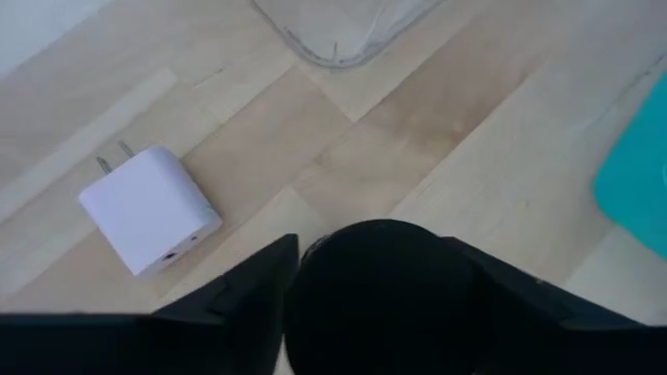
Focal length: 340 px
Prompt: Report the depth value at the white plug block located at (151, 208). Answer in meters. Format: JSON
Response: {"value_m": 0.145}

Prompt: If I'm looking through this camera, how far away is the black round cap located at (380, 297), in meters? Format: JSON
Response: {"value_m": 0.076}

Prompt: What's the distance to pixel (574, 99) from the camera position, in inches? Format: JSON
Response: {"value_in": 7.7}

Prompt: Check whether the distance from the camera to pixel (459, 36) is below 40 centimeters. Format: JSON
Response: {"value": true}

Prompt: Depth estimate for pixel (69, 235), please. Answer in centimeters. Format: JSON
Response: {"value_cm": 16.5}

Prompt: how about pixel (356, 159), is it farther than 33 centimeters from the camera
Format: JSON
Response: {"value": false}

